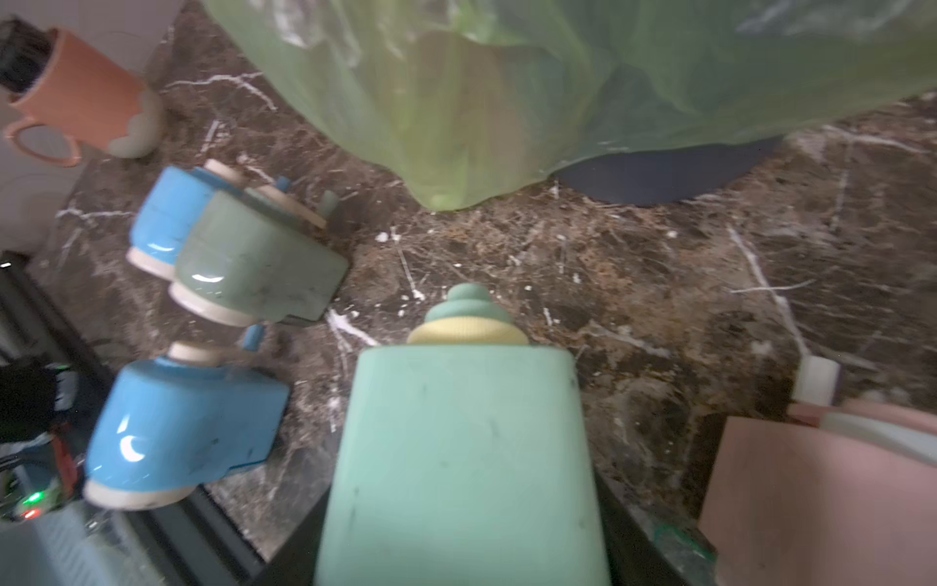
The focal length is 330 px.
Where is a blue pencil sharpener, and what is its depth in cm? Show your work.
Location: (193, 411)
Endpoints: (150, 360), (204, 482)
Apparent span = sqrt((204 - 150)^2 + (482 - 360)^2) = 133 px
True span ≈ 7.4 cm
Depth = focal length * true span / apparent span = 330 * 7.4 / 133 = 18.4 cm
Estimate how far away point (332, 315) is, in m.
0.251
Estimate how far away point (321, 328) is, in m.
0.252
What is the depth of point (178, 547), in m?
0.245
